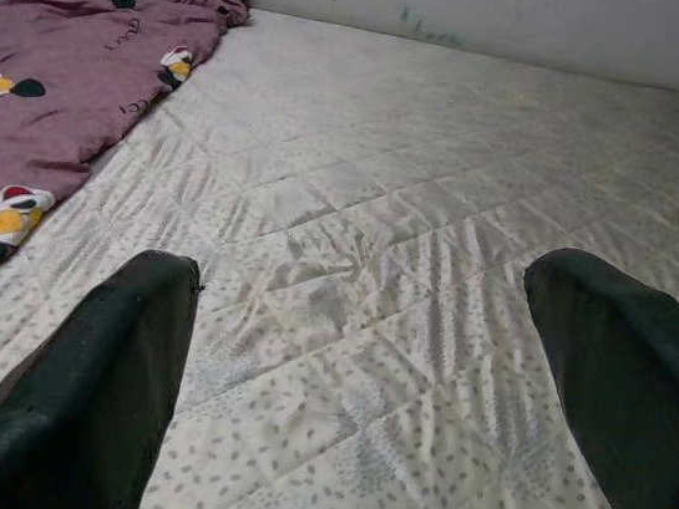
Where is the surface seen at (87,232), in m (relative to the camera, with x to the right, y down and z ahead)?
(-0.311, -0.028, 0.619)

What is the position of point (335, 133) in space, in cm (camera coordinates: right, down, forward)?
(-0.6, -21.2, 88.4)

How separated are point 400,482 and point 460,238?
14.43 inches

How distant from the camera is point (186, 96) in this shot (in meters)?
0.91

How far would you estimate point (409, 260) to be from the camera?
26.19 inches

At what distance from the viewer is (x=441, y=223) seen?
0.74m

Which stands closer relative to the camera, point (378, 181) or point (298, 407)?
point (298, 407)

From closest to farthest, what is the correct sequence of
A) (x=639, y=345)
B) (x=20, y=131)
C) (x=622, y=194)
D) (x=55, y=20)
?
(x=639, y=345) < (x=20, y=131) < (x=622, y=194) < (x=55, y=20)

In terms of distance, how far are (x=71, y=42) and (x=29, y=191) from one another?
1.540ft

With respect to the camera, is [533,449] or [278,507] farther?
[533,449]

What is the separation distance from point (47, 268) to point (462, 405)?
47.8 centimetres

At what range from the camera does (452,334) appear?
1.915 ft

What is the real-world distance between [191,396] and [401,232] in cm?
36.1

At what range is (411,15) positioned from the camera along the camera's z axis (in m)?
1.29

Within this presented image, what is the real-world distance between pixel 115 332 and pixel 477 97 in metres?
1.13

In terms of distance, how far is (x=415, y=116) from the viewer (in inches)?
38.59

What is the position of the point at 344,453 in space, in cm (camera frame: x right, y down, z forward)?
(0.4, 17.9, 46.1)

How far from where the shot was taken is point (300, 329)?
0.56 meters

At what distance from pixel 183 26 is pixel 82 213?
60.0cm

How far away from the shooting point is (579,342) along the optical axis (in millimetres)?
87

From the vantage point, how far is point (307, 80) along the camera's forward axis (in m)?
1.03

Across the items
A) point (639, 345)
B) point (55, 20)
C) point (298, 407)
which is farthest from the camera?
point (55, 20)

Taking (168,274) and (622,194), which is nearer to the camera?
(168,274)
